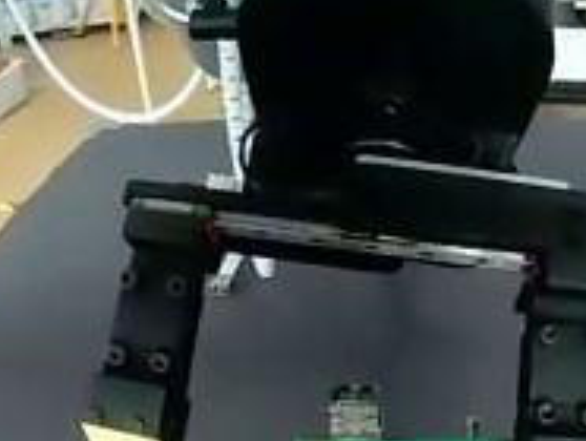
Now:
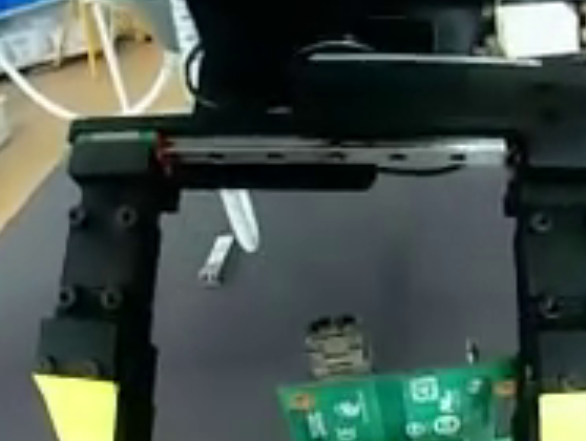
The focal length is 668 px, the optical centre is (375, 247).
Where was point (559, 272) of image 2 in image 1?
[558, 381]
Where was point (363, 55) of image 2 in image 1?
[406, 160]
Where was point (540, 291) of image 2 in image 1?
[539, 395]
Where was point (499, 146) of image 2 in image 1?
[520, 258]
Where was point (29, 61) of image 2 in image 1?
[52, 26]
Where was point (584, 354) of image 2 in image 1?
out of view
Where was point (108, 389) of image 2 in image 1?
out of view
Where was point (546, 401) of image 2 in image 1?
out of view
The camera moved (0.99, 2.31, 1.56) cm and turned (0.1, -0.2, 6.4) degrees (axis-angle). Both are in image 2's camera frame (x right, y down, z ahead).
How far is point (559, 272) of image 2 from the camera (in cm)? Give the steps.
In image 1: (558, 381)
Lens distortion: too large to triangulate
Estimated depth ≈ 13.9 cm
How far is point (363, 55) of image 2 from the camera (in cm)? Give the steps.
In image 1: (406, 160)
Lens distortion: too large to triangulate
Estimated depth ≈ 15.0 cm
